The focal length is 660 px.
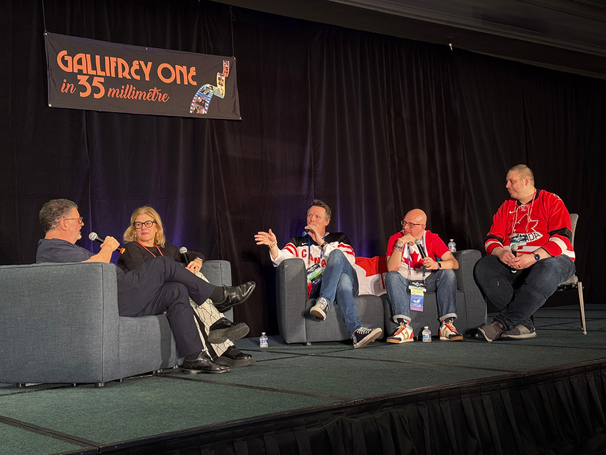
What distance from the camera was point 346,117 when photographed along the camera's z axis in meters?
5.74

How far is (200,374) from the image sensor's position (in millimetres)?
3178

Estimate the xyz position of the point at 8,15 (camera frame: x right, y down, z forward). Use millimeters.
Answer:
(-1904, -1371, 4246)

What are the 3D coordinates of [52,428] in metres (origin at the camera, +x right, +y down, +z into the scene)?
(-0.79, 0.63, 2.07)

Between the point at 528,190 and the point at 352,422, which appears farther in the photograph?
the point at 528,190

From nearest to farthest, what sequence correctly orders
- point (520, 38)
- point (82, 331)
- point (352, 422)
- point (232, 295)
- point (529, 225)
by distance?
point (352, 422)
point (82, 331)
point (232, 295)
point (529, 225)
point (520, 38)

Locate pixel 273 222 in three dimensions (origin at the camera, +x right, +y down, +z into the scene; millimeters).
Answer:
(-237, -42, 5285)

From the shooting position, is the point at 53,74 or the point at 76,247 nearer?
the point at 76,247

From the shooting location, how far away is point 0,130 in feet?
13.7

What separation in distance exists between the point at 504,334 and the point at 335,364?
1328 mm

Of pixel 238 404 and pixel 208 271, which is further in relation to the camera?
pixel 208 271

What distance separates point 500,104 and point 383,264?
9.14 feet

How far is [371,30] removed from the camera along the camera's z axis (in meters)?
5.94

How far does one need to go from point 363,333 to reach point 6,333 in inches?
79.3

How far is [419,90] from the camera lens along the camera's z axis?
629 cm

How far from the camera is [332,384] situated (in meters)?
2.66

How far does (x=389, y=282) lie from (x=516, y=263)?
805 mm

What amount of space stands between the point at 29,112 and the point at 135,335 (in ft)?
6.74

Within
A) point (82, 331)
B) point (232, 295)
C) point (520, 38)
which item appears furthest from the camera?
point (520, 38)

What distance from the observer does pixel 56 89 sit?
4363 millimetres

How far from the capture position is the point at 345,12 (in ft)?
17.9

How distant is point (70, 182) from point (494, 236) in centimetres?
286

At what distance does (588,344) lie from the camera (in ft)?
12.0
